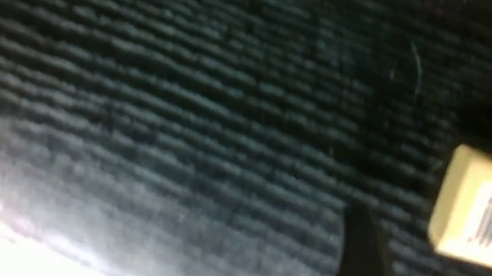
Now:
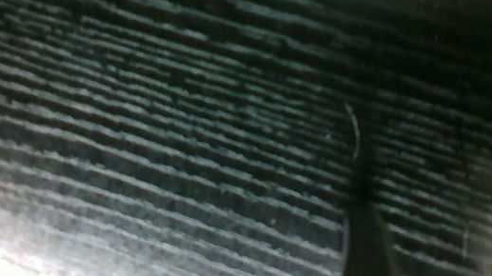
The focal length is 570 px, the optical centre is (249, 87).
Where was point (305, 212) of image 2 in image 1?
[360, 146]
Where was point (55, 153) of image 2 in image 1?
[136, 69]
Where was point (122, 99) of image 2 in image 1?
[201, 23]
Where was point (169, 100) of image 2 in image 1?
[246, 27]
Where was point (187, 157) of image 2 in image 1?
[257, 82]
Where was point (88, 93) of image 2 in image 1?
[171, 15]
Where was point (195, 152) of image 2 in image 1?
[265, 78]
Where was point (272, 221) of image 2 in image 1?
[331, 149]
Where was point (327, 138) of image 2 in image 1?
[391, 75]
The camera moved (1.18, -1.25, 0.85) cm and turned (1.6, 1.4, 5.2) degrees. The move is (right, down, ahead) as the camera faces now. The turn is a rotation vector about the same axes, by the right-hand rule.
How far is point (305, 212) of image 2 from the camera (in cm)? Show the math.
Match in image 1: (360, 146)
Lens distortion: small
Without the rotation = (360, 146) rotated by (-1.6, -1.4, -5.2) degrees = (352, 152)
Shift in y = 152 - 212 = -60 px
Pixels from centre = 152 - 87 = 65 px
Depth = (focal length * move down - pixels from centre * move ahead) / shift = (570 * (-1.25) - 65 * 0.85) / (-60) = (-712.5 - 55.25) / (-60) = -767.75 / (-60) = 12.8 cm
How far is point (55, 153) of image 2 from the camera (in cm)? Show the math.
Match in image 1: (136, 69)
Lens distortion: small
Without the rotation = (136, 69) rotated by (-1.6, -1.4, -5.2) degrees = (121, 96)
Shift in x = 121 - 55 = 66 px
Pixels from centre = 121 - 249 = -128 px
Depth = (focal length * move right - pixels from centre * move ahead) / shift = (570 * 1.18 - (-128) * 0.85) / 66 = (672.6 - (-108.8)) / 66 = 781.4 / 66 = 11.8 cm
